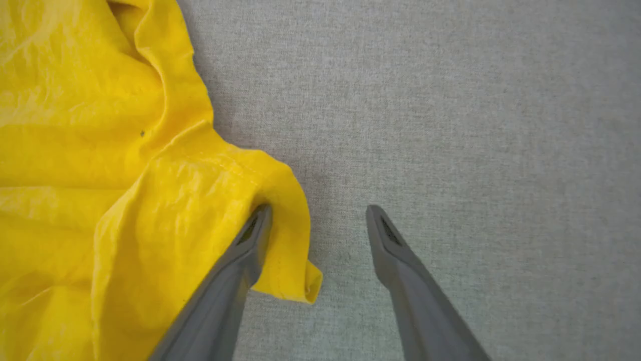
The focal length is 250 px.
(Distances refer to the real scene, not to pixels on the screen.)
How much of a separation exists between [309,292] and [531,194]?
12.8 cm

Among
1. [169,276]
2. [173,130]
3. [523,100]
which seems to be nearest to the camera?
[169,276]

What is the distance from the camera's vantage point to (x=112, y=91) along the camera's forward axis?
0.419ft

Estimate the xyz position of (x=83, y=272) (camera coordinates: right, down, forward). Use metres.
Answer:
(-0.114, 0.045, 0.116)

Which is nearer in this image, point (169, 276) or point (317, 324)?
point (169, 276)

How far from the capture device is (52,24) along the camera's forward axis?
13.5 cm

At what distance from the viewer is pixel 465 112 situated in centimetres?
13.8

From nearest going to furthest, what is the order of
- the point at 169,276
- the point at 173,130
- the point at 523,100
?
the point at 169,276 < the point at 173,130 < the point at 523,100

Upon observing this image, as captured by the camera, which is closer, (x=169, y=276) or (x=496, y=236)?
(x=169, y=276)

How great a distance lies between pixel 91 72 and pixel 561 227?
0.868 ft

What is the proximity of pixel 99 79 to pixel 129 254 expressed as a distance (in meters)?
0.10

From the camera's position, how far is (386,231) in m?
0.09

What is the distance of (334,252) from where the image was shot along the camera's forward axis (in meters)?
0.13

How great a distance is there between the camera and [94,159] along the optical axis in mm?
126

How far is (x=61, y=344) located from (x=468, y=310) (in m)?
0.19

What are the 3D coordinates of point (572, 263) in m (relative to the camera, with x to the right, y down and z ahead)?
(0.134, 0.044, 0.124)

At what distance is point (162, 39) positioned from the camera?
136 millimetres

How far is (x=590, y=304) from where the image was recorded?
0.12 metres

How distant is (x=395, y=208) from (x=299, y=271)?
0.190 ft

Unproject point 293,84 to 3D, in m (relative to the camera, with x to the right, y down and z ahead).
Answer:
(-0.015, -0.055, 0.144)

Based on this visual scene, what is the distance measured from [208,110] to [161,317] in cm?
9.6

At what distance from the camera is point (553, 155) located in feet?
0.44

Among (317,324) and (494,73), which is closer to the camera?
(317,324)
